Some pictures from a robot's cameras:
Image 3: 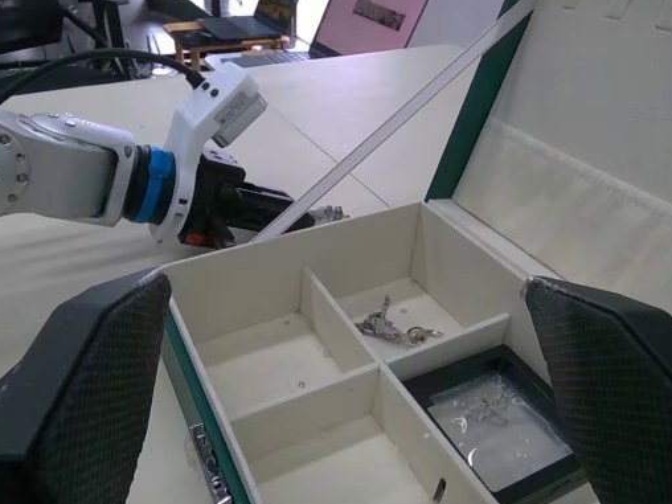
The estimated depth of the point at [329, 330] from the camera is 284mm.
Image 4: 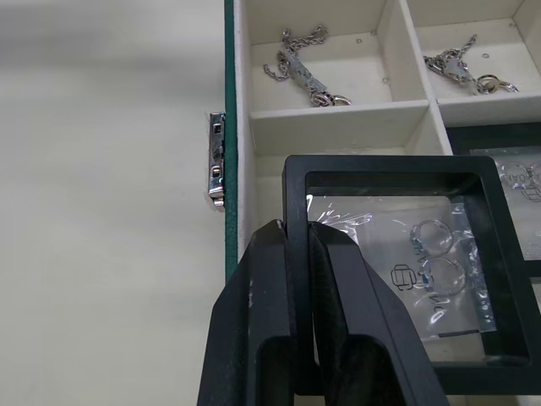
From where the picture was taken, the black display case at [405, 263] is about 106mm away.
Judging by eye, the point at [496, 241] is 99mm from the camera.
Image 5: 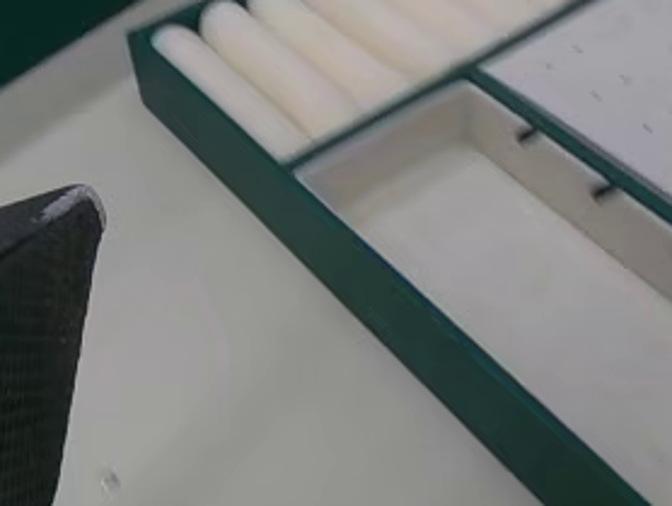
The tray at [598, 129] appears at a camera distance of 206mm.
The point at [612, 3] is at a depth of 235mm.
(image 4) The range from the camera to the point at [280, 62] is 192mm.
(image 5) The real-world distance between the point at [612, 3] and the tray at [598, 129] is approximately 48mm.
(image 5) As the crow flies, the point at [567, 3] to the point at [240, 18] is 84mm.
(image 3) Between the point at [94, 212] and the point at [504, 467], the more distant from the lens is the point at [94, 212].
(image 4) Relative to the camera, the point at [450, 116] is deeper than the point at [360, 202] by 29mm.
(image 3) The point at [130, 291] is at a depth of 81mm.
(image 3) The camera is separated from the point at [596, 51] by 245mm.
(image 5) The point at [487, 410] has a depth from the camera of 175mm.
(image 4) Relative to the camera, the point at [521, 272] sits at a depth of 95mm.
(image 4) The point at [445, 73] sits 179mm from the camera.
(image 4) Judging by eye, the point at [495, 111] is 141mm from the camera.
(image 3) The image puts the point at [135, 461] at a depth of 79mm.
